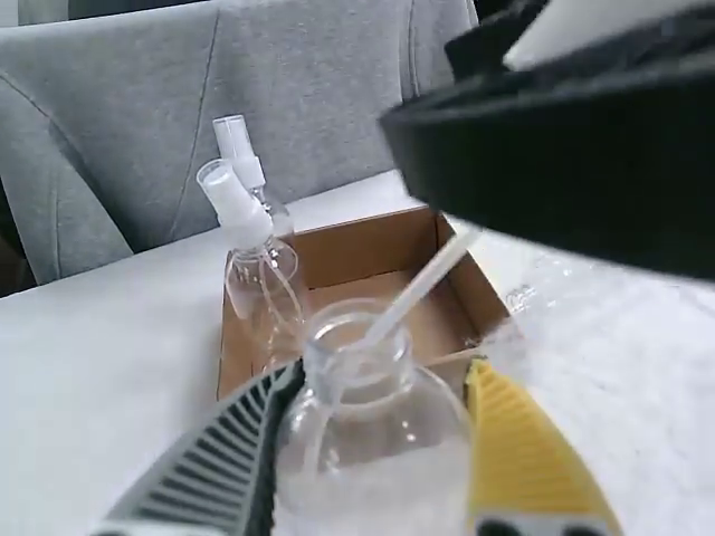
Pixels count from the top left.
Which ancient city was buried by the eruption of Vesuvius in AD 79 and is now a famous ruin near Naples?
Pompeii
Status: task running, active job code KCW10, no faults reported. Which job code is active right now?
The active job code is KCW10.
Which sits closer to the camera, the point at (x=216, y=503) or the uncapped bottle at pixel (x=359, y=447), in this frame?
point at (x=216, y=503)
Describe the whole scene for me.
Two gripper fingers, one dark and one yellow, hold a clear bottle with no top on it, while a thin whitish tube reaches into its neck and a dark blurry object fills the upper right. Behind it on a white surface are an open brown box and two clear bottles with white spray tops. Grey fabric seating stands at the back.
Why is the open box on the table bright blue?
The open box isn't blue; it's brown.
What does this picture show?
A gripper holds a clear open bottle with a thin tube in its neck, above a white surface with a brown box and more clear bottles.
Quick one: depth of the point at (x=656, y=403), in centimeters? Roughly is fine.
26
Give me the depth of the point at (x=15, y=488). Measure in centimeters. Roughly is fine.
31
